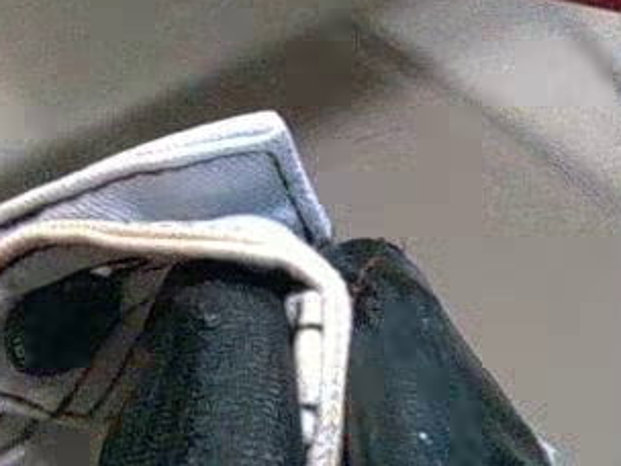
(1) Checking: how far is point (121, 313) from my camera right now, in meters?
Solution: 0.088 m.
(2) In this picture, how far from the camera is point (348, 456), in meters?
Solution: 0.063 m.
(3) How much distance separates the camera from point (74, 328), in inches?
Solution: 3.5 in.
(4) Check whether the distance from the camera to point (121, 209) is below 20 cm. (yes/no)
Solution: Yes.
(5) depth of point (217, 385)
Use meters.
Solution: 0.062 m.
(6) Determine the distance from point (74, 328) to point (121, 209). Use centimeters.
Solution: 1.4 cm.
